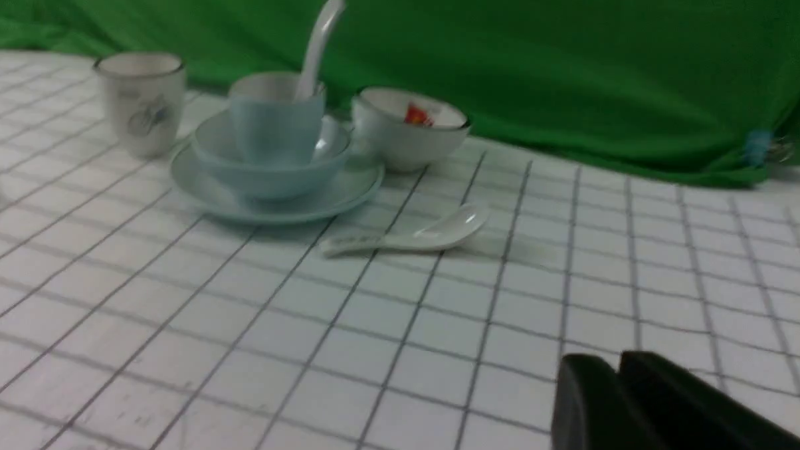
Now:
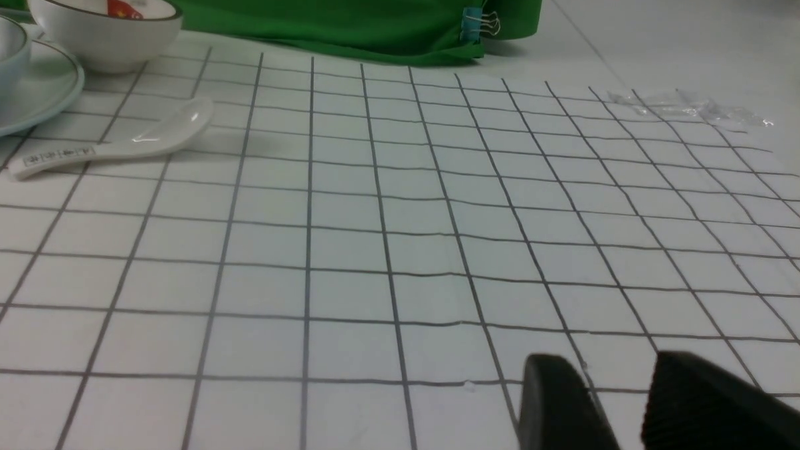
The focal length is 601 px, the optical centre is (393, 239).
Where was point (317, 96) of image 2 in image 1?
[580, 208]
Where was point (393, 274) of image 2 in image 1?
hidden
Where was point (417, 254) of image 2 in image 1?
hidden
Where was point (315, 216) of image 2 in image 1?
[569, 330]
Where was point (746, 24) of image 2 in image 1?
out of view
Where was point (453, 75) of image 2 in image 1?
[729, 199]
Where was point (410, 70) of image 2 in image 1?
[680, 189]
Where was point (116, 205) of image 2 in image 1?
[395, 291]
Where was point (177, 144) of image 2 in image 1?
[450, 243]
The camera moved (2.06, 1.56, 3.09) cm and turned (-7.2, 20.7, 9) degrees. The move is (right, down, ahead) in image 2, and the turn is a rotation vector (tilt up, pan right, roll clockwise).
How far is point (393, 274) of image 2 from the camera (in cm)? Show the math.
Same point in image 1: hidden, so can't triangulate
Depth by eye ≈ 34.3 cm
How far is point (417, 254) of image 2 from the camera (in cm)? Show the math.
Same point in image 1: hidden, so can't triangulate
Depth by eye ≈ 36.0 cm
